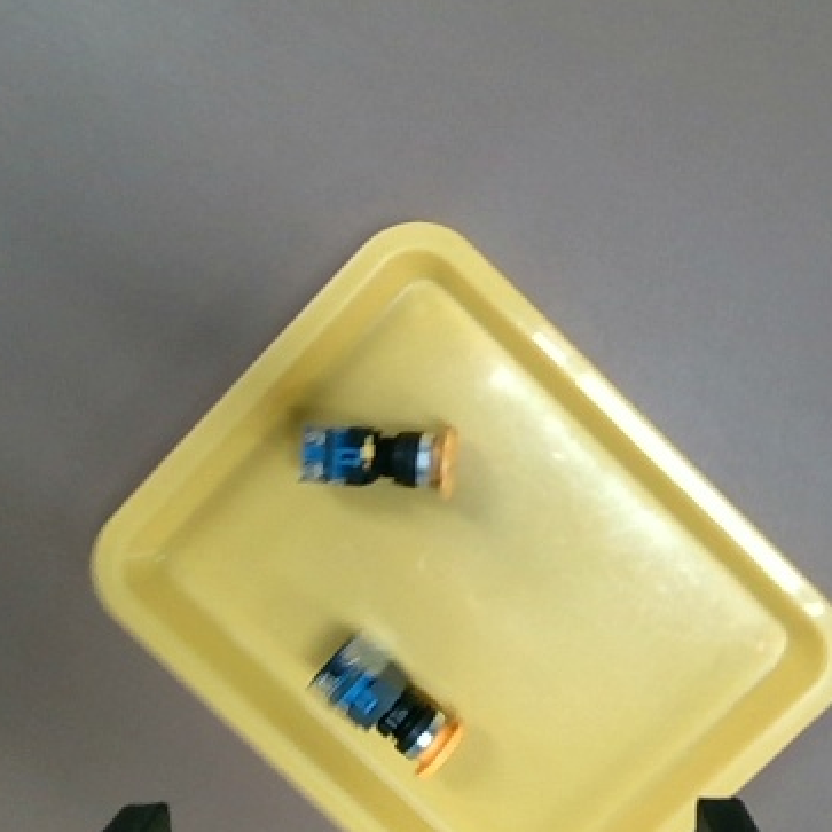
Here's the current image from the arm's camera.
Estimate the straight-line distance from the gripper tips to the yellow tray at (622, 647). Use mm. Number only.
328
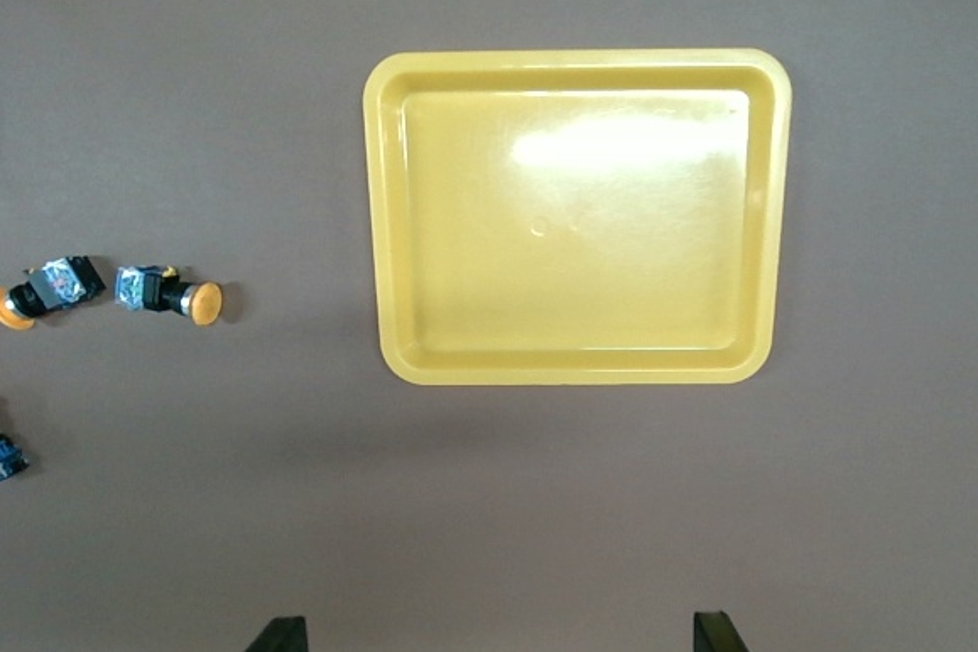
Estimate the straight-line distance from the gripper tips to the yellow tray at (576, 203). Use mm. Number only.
442
